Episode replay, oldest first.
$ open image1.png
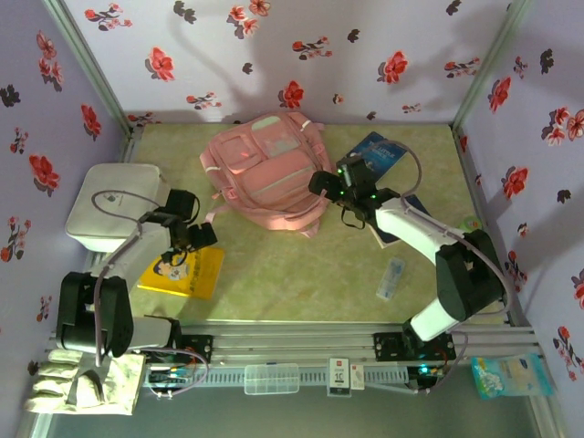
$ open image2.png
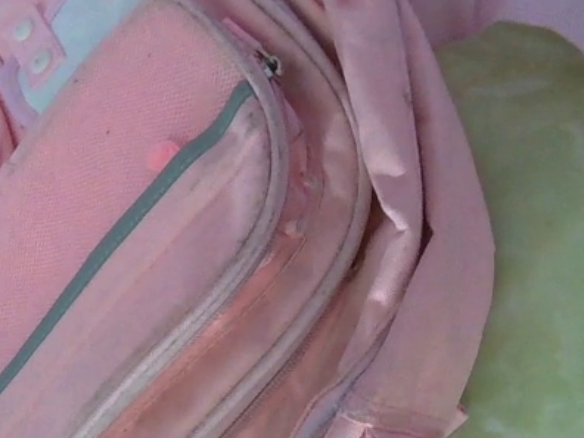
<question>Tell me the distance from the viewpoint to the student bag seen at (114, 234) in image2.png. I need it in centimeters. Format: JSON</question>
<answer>{"answer_cm": 22.8}</answer>
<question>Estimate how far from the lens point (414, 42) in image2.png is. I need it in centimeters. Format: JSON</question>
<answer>{"answer_cm": 20.7}</answer>
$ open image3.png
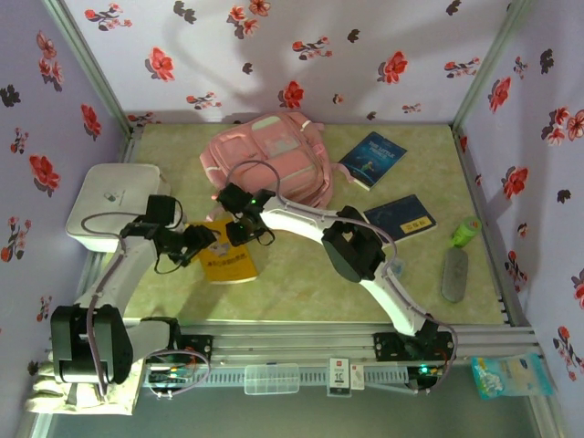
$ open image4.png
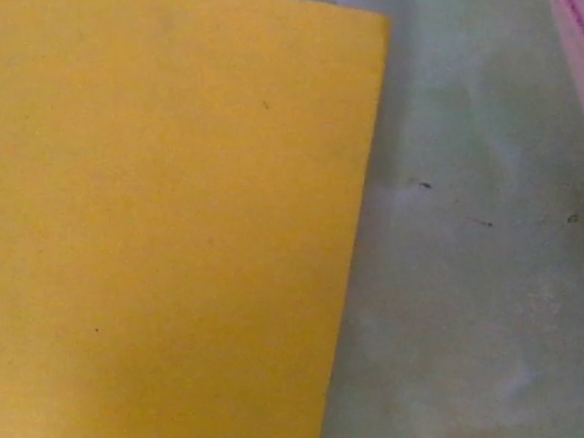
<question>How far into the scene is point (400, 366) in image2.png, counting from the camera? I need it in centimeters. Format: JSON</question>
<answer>{"answer_cm": 16.7}</answer>
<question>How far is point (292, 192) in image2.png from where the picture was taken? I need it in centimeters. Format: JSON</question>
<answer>{"answer_cm": 19.4}</answer>
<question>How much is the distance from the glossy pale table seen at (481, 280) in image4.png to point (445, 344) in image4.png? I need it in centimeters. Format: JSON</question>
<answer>{"answer_cm": 1.2}</answer>
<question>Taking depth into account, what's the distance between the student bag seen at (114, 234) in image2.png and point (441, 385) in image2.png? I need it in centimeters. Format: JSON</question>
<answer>{"answer_cm": 13.6}</answer>
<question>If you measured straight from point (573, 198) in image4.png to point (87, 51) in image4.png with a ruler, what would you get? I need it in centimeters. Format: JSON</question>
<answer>{"answer_cm": 7.5}</answer>
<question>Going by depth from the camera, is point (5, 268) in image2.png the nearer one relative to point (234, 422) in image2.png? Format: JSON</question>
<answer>{"answer": false}</answer>
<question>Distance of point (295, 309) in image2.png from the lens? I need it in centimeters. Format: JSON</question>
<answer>{"answer_cm": 18.9}</answer>
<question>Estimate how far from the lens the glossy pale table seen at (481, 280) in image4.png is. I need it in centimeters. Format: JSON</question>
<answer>{"answer_cm": 9.3}</answer>
